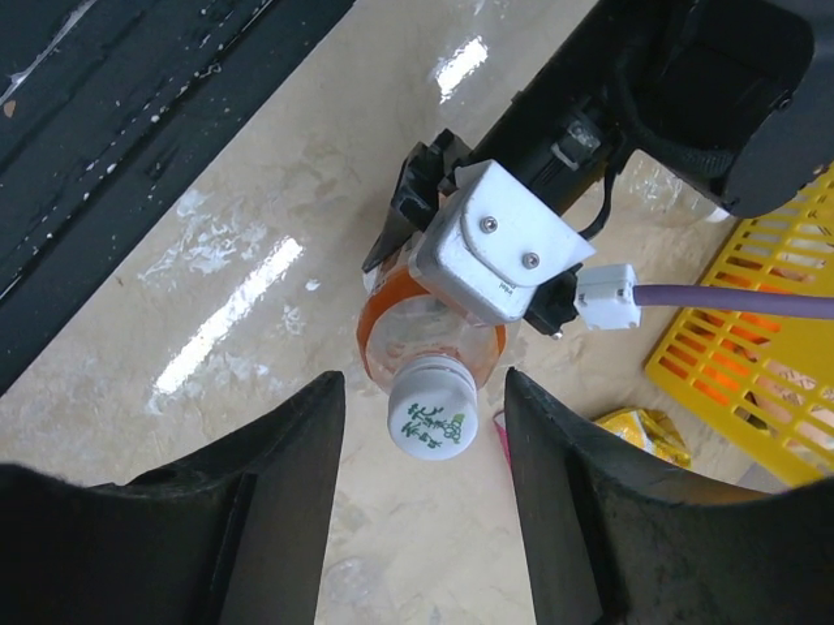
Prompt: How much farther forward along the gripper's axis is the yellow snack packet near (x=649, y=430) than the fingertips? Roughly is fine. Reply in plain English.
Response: To be level with the yellow snack packet near (x=649, y=430), the gripper must still advance 16 cm.

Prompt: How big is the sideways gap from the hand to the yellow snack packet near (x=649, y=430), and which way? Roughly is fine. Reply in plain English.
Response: The left/right gap between the gripper fingers and the yellow snack packet near (x=649, y=430) measures 23 cm to the right.

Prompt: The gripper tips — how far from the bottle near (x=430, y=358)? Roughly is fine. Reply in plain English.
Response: The distance from the fingertips to the bottle near (x=430, y=358) is 3 cm.

